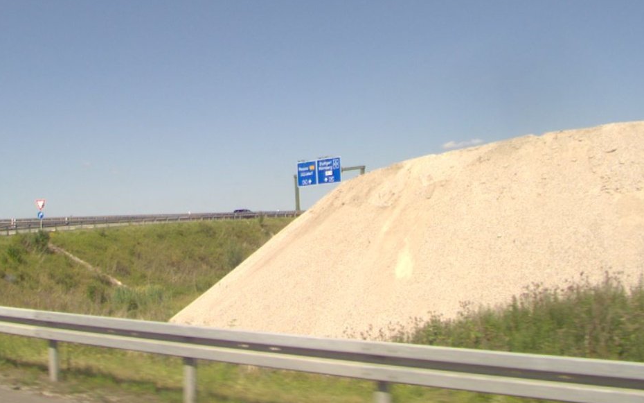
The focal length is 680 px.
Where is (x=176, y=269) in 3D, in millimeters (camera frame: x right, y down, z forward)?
(-15063, 6733, 68593)

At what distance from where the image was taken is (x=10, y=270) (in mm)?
46036

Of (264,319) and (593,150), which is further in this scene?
(593,150)

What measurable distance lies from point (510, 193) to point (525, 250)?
176 inches

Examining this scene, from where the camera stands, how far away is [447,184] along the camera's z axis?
117 feet

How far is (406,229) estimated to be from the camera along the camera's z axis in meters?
33.8

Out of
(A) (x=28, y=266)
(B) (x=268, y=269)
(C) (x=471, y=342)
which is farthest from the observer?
(A) (x=28, y=266)

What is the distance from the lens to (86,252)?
62.4m

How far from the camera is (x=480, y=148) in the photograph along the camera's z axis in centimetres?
3773

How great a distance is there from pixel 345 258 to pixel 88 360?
83.1 feet

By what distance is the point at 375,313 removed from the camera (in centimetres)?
2926

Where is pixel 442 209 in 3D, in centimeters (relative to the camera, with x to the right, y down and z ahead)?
(568, 38, 3401)

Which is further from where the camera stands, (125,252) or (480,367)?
(125,252)

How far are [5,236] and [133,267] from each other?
12.3m

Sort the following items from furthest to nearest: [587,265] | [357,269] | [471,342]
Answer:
[357,269] → [587,265] → [471,342]

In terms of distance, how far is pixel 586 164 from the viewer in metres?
33.3

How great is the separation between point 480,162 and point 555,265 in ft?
30.8

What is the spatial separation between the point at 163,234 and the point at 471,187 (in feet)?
159

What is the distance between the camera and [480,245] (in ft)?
101

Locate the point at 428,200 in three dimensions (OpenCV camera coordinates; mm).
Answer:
(5197, -24, 35187)

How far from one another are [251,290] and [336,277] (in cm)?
511

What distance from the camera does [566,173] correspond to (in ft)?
109

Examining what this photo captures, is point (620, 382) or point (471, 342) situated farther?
point (471, 342)
